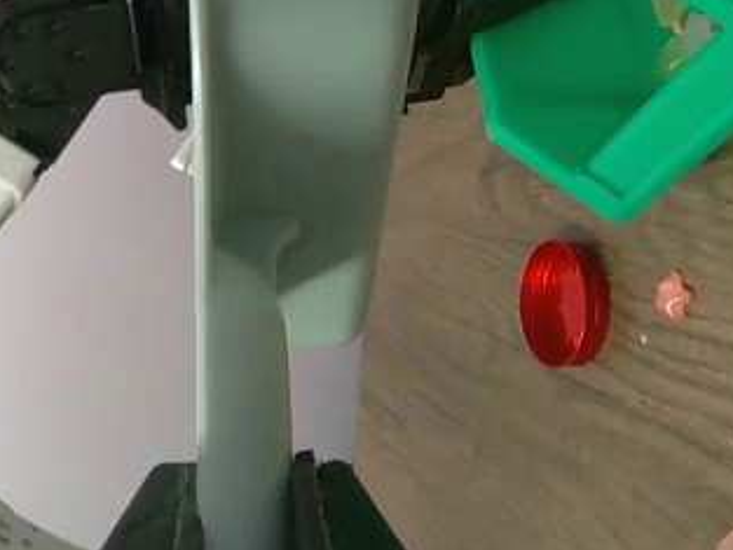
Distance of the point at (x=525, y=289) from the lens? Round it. Around 51 centimetres.
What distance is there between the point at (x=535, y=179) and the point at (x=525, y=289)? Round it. The distance is about 7 centimetres.
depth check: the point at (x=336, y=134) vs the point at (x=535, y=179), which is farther I'd go with the point at (x=535, y=179).
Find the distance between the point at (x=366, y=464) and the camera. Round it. 79 centimetres from the camera.
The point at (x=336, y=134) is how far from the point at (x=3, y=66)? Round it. approx 28 centimetres
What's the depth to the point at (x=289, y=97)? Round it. Its depth is about 10 centimetres.
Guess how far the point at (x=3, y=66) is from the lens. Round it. Depth: 34 centimetres.
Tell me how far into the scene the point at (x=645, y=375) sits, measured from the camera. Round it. Its depth is about 43 centimetres.
